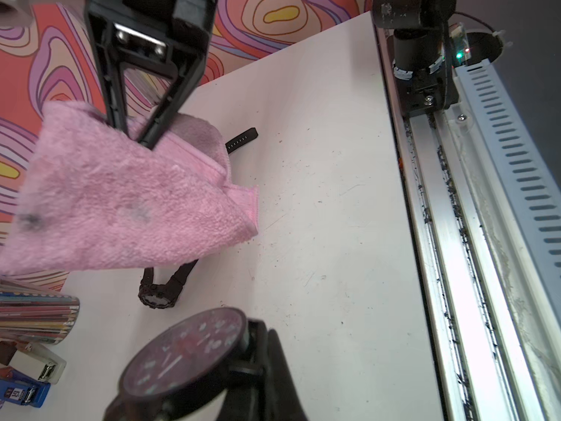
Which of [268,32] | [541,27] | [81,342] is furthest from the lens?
[268,32]

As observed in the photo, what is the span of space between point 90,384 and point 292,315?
13.73 inches

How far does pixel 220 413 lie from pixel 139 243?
0.123 m

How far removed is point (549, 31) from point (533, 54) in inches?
1.68

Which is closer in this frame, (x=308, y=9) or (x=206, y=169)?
(x=206, y=169)

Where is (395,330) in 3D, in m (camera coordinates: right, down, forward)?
(0.114, 0.112, 0.269)

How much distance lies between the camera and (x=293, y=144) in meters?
0.452

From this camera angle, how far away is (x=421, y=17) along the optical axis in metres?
0.317

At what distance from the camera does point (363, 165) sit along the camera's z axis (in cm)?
37.6

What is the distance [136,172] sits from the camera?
0.146 metres

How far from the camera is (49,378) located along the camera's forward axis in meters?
0.401

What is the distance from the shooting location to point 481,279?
0.867 feet

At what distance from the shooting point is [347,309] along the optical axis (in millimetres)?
294

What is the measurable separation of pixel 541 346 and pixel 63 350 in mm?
661

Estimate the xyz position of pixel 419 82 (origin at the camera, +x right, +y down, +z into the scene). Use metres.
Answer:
(0.200, -0.176, 0.381)

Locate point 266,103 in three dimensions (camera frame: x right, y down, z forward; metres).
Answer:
(-0.033, -0.220, 0.545)

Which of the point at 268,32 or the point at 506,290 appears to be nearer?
the point at 506,290

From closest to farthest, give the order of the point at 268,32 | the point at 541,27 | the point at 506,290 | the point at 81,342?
the point at 506,290
the point at 541,27
the point at 81,342
the point at 268,32

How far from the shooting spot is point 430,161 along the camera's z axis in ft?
1.116

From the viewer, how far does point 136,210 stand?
15.1cm

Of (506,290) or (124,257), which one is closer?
(124,257)

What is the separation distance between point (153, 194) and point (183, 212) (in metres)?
0.022

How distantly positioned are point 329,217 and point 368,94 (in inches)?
8.86
